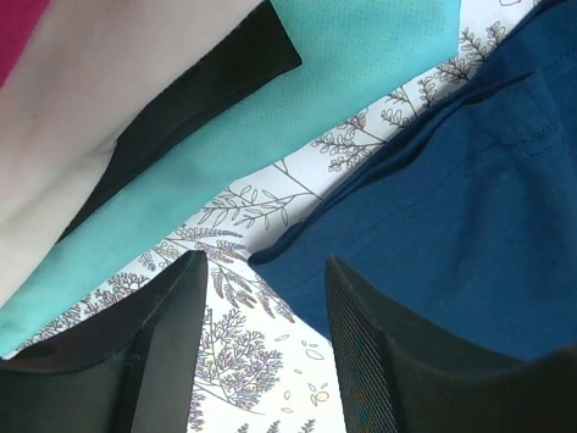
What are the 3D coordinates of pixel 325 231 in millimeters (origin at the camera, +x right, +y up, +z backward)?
(15, -6, -201)

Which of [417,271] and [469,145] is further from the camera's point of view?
[417,271]

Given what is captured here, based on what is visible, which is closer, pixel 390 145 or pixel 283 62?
pixel 283 62

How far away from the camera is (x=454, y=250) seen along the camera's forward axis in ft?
0.683

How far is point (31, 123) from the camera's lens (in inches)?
5.39

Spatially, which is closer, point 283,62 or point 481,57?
point 283,62

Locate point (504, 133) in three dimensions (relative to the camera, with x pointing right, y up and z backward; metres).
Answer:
(0.076, 0.029, -0.172)

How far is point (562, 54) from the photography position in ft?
0.576

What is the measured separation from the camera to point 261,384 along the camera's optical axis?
25.4 centimetres

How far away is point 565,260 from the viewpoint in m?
0.197

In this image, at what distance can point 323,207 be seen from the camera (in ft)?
0.658

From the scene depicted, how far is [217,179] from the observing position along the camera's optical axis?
0.175 metres

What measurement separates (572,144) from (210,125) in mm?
141

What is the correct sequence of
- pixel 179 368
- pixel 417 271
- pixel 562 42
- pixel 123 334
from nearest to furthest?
pixel 123 334, pixel 179 368, pixel 562 42, pixel 417 271

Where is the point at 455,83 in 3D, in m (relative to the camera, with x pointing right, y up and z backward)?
(0.064, 0.051, -0.184)

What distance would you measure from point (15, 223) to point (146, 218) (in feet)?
0.149

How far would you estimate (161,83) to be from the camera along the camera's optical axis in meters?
0.130

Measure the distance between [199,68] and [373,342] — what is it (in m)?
0.102

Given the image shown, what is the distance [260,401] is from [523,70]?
0.665 feet

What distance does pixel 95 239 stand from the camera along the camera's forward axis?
18.0cm

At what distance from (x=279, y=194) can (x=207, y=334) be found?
8.3cm

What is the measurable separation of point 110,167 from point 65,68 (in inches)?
1.52

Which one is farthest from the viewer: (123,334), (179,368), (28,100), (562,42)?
(562,42)
